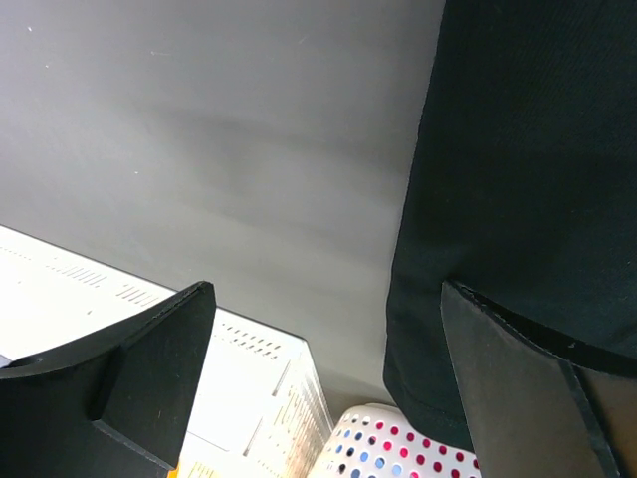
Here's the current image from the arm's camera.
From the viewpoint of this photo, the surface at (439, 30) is 3.3 inches away.
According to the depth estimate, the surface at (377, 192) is 5.1 inches from the camera.
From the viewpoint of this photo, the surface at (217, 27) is 4.1 inches away.
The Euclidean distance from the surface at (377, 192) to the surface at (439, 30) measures 2.2 inches.
